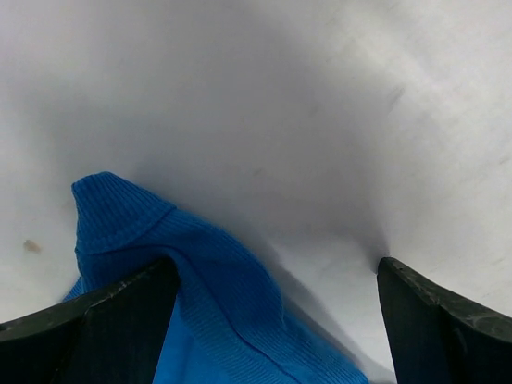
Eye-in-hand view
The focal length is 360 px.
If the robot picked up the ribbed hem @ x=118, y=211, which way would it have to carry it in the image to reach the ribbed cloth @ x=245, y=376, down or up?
down
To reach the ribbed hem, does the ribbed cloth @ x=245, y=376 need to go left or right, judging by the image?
left
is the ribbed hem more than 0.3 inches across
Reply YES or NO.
YES
